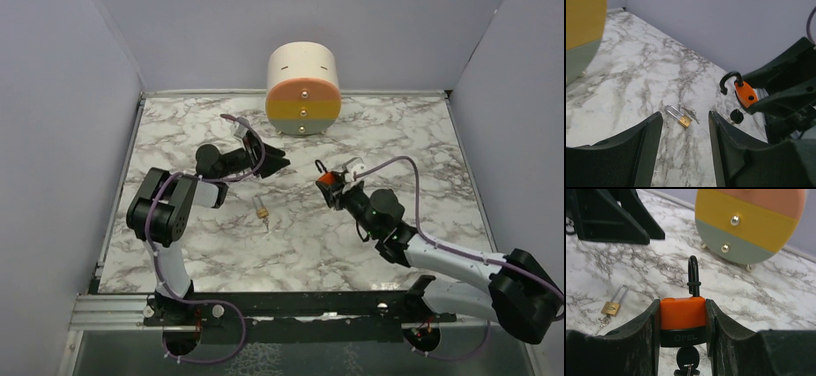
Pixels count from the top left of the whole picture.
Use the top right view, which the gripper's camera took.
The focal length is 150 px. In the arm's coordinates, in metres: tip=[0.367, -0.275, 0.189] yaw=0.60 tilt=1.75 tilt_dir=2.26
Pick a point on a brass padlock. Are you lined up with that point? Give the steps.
Brass padlock: at (685, 121)
Where the gripper would land if it went straight down: (642, 181)
Error right in the picture ≈ 0.065 m
Error up in the picture ≈ 0.142 m
Picture right, in the arm's axes = (cos(yaw), sin(yaw)) = (cos(0.60), sin(0.60)) = (0.825, 0.565)
Picture up, in the arm's axes = (-sin(yaw), cos(yaw)) = (-0.565, 0.825)
Move = error right × picture right + error up × picture up = 0.065 × (0.825, 0.565) + 0.142 × (-0.565, 0.825) = (-0.027, 0.154) m
Goal = tip + move = (0.367, -0.275) + (-0.027, 0.154) = (0.340, -0.121) m
Distance to move = √((-0.027)² + 0.154²) = 0.156 m
Lined up (within 0.02 m)? 0.156 ≥ 0.02, so no
